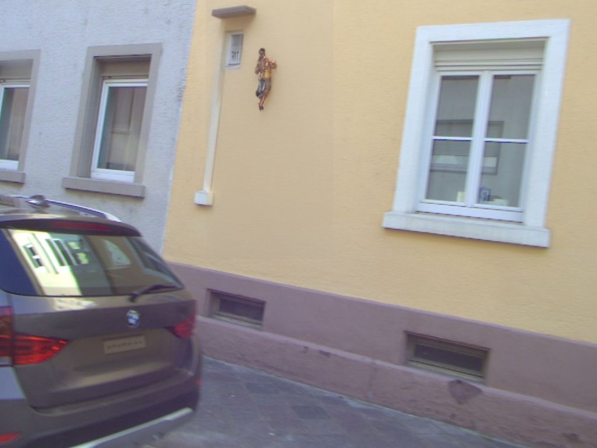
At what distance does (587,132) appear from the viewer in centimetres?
503

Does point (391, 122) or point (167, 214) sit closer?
point (391, 122)

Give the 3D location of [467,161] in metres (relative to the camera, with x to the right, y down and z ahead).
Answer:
(1.75, -0.62, 6.06)

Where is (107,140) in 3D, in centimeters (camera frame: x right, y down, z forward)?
(-277, -116, 816)

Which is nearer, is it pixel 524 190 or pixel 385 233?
pixel 524 190

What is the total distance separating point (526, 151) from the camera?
19.0ft

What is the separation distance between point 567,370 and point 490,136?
2.33m

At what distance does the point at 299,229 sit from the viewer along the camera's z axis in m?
6.15

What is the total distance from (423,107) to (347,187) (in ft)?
3.45

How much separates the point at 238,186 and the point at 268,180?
40 cm

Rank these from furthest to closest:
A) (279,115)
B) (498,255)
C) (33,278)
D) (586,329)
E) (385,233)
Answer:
(279,115) → (385,233) → (498,255) → (586,329) → (33,278)

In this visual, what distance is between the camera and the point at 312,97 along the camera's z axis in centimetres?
620

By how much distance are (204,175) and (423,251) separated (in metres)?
2.75

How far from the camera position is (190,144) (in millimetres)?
6915

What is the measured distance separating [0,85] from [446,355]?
7.80 meters

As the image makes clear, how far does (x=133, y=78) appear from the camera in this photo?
301 inches

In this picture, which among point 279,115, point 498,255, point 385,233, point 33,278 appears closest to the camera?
point 33,278

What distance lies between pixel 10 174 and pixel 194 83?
338 cm

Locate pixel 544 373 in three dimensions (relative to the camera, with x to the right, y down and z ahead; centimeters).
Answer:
(205, 121, 491)

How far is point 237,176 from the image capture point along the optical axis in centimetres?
691

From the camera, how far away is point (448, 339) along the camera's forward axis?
208 inches

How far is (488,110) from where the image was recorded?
559cm

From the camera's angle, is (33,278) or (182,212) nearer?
(33,278)
